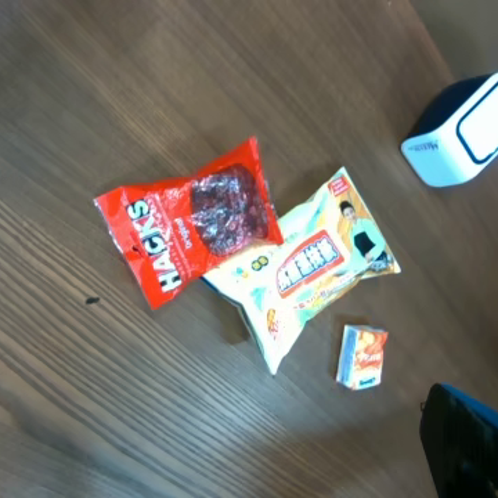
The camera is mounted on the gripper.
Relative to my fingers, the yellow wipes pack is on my right.
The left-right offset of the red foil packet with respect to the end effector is 0.011 meters to the left.
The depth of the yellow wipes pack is 0.470 meters.
